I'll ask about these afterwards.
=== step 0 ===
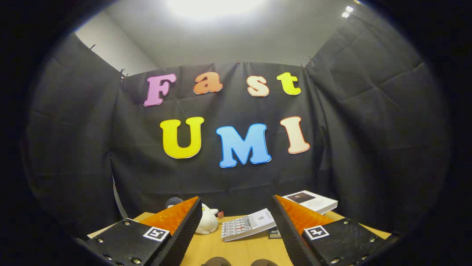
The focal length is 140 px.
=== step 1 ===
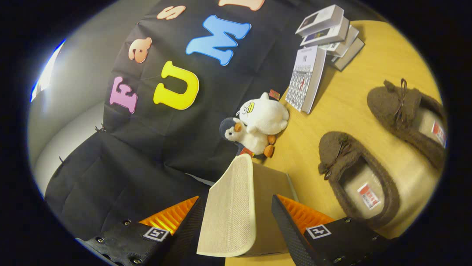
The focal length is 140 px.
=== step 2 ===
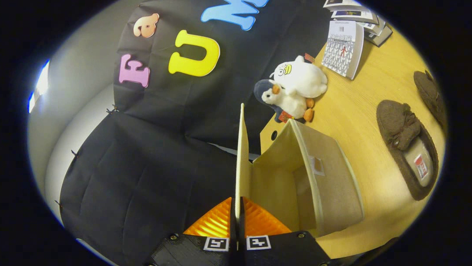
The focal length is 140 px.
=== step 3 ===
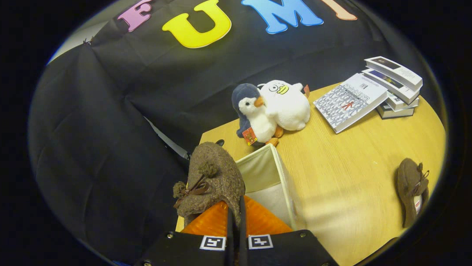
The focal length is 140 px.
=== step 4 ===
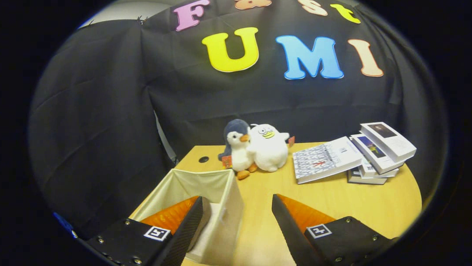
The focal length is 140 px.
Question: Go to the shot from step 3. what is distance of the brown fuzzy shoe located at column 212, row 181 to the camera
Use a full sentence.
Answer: The camera's distance to the brown fuzzy shoe located at column 212, row 181 comes out to 13.4 cm.

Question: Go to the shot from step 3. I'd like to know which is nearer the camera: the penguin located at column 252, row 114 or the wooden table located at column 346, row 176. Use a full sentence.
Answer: Between the wooden table located at column 346, row 176 and the penguin located at column 252, row 114, the nearer to the camera turns out to be the wooden table.

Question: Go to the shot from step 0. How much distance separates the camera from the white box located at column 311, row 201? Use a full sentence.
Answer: The depth of the white box located at column 311, row 201 is 49.4 cm.

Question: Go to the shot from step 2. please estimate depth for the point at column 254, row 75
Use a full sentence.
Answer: The estimated depth of the point at column 254, row 75 from the camera is 73.4 cm.

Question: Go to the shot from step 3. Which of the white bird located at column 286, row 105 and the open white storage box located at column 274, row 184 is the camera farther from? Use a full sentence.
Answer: Comparing the white bird located at column 286, row 105 with the open white storage box located at column 274, row 184, the object at greater depth is the white bird.

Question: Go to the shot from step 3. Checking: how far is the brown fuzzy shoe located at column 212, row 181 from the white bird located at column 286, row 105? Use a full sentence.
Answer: distance from the brown fuzzy shoe located at column 212, row 181 to the white bird located at column 286, row 105 is roughly 35.4 cm

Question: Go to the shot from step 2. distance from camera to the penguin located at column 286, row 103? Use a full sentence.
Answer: Looking through the camera, the penguin located at column 286, row 103 is about 45.8 cm away.

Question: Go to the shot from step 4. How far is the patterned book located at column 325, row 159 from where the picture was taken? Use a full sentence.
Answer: Relative to the camera, the patterned book located at column 325, row 159 sits at a depth of 43.0 cm.

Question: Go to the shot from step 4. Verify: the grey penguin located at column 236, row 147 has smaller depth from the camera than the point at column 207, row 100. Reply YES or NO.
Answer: YES

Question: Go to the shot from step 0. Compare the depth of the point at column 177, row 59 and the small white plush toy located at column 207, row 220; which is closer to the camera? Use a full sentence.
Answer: Between the point at column 177, row 59 and the small white plush toy located at column 207, row 220, the one more in the foreground is the small white plush toy located at column 207, row 220.

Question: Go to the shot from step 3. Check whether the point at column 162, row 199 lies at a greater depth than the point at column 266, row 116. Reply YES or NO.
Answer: YES

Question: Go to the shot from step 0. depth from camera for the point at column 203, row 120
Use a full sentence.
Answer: From the look of it, the point at column 203, row 120 is 99.3 cm from the camera.

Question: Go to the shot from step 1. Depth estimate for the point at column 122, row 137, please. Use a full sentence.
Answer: The point at column 122, row 137 has a depth from the camera of 94.9 cm.

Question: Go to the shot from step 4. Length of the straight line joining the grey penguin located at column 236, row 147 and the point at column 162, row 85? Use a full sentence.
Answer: Measured in 3D, the distance from the grey penguin located at column 236, row 147 to the point at column 162, row 85 is 73.7 cm.

